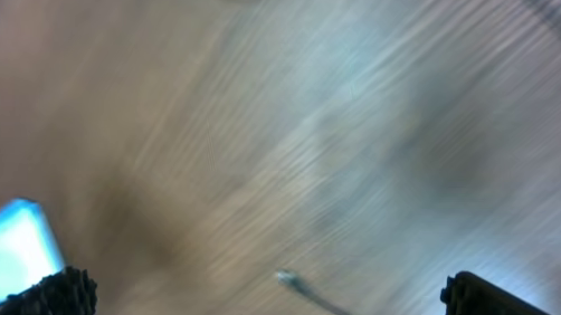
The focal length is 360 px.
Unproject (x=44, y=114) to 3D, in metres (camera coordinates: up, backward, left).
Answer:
(0.051, -0.426, 0.282)

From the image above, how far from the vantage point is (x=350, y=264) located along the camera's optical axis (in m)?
0.349

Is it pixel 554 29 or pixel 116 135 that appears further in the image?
pixel 116 135

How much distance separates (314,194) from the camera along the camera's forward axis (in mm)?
349

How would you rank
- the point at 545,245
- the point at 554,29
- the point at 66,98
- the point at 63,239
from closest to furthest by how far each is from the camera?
the point at 554,29 → the point at 545,245 → the point at 66,98 → the point at 63,239

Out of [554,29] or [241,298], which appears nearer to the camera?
[554,29]

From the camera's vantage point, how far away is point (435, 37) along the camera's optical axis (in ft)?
0.993

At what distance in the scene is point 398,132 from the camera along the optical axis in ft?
1.053

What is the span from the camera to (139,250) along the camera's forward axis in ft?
1.360

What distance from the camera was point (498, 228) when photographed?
0.310 metres

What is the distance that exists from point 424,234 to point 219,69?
0.247 metres

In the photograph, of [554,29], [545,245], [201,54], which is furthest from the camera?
[201,54]

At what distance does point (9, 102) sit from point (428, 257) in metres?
0.506

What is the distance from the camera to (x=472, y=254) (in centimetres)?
31.8

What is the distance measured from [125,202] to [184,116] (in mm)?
127

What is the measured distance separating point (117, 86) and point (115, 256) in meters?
0.198

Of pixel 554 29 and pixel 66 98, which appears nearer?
pixel 554 29

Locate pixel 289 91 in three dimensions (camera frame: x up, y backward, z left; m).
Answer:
(0.063, -0.342, -0.009)

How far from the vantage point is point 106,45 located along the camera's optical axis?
390 mm

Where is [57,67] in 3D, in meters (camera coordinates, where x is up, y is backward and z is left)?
(0.104, -0.411, 0.257)

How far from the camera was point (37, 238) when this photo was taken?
17.64 inches

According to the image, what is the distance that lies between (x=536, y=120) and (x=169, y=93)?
13.19 inches

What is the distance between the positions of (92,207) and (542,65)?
470 millimetres
